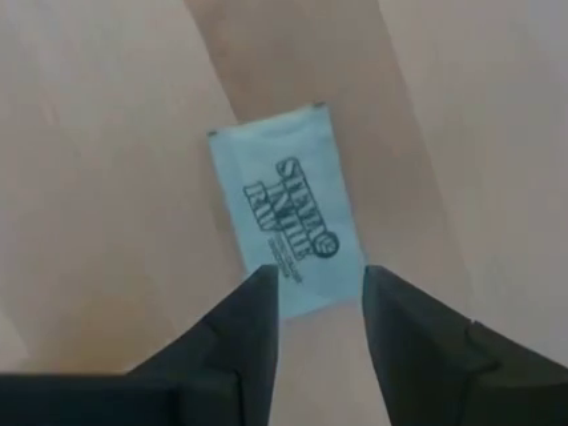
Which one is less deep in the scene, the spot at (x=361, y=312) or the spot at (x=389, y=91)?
The spot at (x=389, y=91)
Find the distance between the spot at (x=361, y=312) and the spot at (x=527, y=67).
Around 0.089 metres
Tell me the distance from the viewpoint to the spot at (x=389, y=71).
Around 0.123 metres
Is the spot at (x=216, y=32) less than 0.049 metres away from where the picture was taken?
No
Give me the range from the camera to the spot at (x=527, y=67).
Around 0.125 metres
